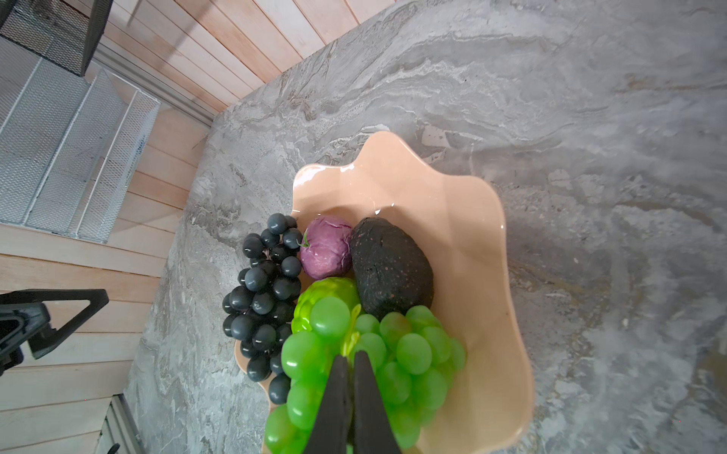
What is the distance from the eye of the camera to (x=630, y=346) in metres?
0.139

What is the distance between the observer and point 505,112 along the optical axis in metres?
0.216

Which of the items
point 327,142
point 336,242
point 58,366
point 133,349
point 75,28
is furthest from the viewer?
point 133,349

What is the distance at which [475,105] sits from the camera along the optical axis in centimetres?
23.6

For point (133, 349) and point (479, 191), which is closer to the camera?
point (479, 191)

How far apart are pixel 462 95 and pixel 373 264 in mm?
183

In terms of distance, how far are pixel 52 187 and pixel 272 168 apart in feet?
1.563

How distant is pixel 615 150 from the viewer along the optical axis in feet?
0.541

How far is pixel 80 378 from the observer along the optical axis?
0.589 metres

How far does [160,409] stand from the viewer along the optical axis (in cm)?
45.2

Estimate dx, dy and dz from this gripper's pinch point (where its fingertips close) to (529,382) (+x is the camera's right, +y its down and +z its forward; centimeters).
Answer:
(8.1, 1.5, 1.6)

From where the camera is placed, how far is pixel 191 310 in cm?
48.6

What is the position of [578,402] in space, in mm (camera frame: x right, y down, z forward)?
(133, 96, 145)

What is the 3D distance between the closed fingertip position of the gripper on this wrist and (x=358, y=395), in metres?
0.023

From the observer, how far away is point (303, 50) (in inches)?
19.63

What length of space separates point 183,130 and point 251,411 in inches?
29.06

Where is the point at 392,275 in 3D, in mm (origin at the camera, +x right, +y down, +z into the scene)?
(32, 35, 176)

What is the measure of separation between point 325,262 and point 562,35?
26.1 cm

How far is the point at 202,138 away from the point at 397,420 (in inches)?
34.47

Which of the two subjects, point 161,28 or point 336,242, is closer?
point 336,242

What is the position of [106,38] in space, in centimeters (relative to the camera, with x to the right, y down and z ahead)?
(-54.6, -39.5, 58.1)

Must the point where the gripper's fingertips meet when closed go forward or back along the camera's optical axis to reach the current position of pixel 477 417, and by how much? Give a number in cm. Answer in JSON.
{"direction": "forward", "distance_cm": 3.0}

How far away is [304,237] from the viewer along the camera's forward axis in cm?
23.4

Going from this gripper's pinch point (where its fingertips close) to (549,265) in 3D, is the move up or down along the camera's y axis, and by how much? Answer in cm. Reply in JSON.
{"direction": "up", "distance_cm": 2.3}

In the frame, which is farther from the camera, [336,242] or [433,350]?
[336,242]

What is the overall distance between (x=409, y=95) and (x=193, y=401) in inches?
20.16

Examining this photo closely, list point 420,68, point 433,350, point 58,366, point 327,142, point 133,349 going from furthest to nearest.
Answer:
point 133,349 > point 58,366 > point 327,142 > point 420,68 > point 433,350
